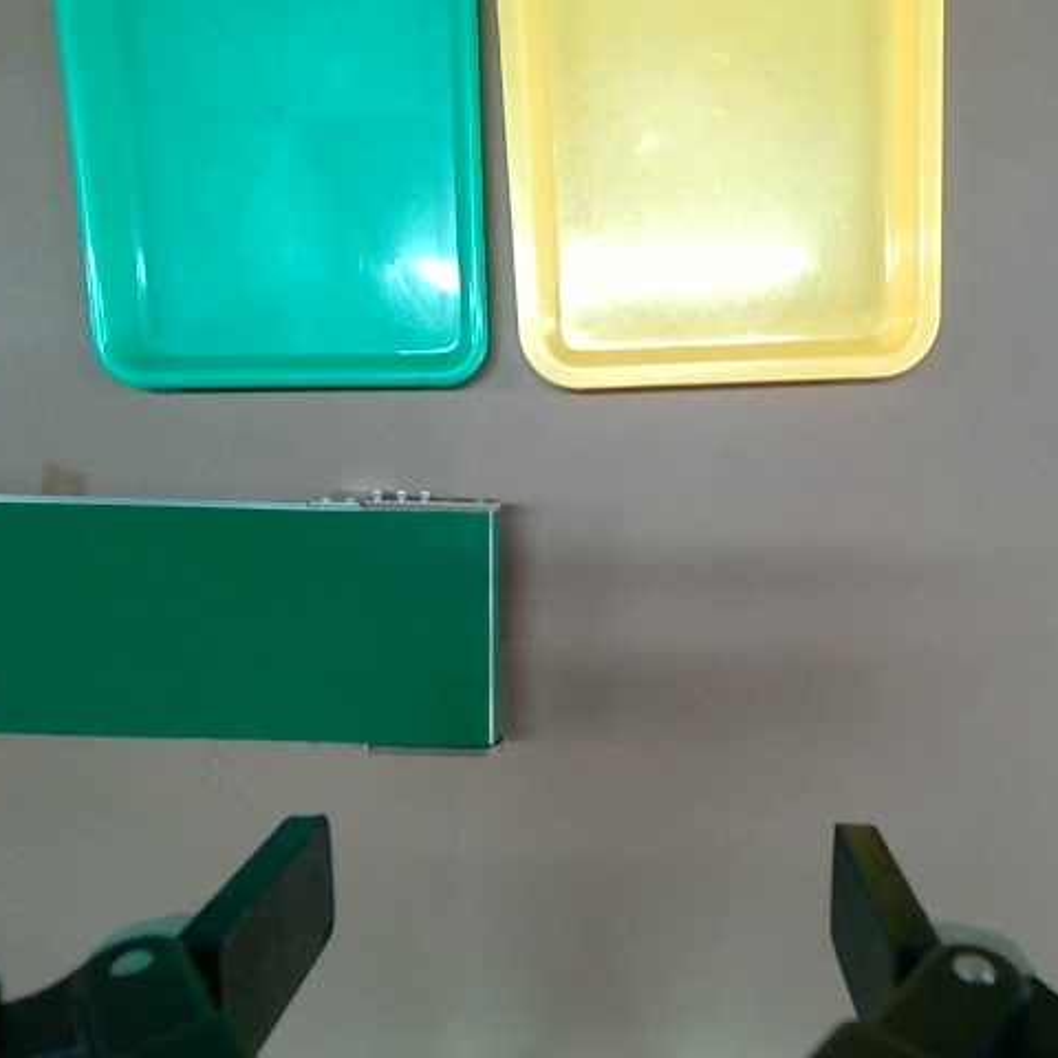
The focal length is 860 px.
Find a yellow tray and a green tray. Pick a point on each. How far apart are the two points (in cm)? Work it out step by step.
Yellow tray: pixel (726, 159), depth ≈ 54.3 cm
Green tray: pixel (276, 155), depth ≈ 54.3 cm
Offset in the image plane ≈ 28.8 cm
Depth offset = 54.3 - 54.3 = 0.0 cm
Total distance = √(offset in the image plane² + depth offset²) = √(28.8² + 0.0²) = 28.8 cm
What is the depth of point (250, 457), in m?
0.573
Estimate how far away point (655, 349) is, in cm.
56.3
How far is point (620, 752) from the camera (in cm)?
60.4
